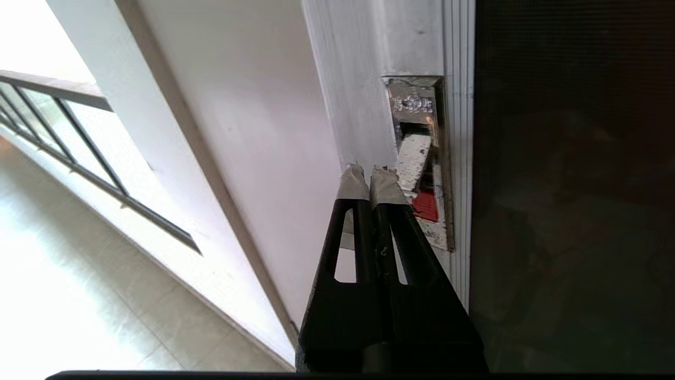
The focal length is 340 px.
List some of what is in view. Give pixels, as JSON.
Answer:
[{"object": "door", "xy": [569, 184]}, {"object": "red latch", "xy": [424, 204]}]

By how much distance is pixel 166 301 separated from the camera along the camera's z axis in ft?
6.61

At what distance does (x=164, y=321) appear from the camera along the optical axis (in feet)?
6.28

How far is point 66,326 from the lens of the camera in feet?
6.52

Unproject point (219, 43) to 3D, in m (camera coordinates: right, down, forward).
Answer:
(-0.182, -0.225, 0.514)

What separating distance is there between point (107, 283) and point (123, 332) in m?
0.45

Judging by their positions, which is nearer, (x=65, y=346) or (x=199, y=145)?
(x=199, y=145)

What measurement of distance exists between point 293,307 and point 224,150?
60.1cm

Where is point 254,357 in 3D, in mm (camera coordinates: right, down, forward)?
(-408, 811, 1640)

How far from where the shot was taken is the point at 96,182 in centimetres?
214.1

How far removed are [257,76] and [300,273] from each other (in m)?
0.53

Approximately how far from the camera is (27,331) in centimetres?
200.2

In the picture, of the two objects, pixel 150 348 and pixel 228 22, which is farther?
pixel 150 348

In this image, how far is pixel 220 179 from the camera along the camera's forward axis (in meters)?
0.81

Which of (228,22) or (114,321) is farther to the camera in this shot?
(114,321)

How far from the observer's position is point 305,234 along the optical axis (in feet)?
2.36

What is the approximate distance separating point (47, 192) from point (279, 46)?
3.78 meters

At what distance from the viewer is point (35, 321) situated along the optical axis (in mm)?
2045
